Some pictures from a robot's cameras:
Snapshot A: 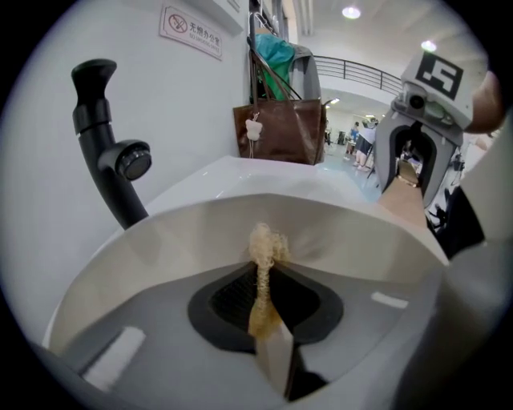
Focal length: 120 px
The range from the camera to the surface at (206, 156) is 35.6 cm.
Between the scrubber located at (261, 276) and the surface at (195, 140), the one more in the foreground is the scrubber located at (261, 276).
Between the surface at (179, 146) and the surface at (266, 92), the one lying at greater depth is the surface at (266, 92).
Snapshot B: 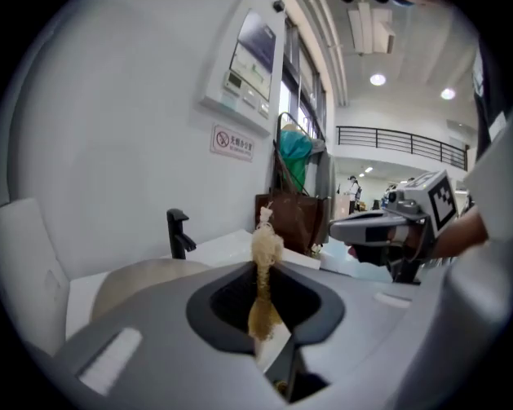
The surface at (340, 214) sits 307.9 cm from the camera.
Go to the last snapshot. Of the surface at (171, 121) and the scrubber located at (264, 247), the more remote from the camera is the surface at (171, 121).
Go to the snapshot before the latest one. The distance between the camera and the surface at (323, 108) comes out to 36.1 cm.
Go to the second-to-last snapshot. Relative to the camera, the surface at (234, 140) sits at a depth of 48.6 cm.
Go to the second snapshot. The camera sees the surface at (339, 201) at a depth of 308.6 cm.
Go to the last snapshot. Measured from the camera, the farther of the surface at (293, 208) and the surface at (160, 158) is the surface at (293, 208).
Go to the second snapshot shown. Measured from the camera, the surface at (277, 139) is 69.5 cm away.
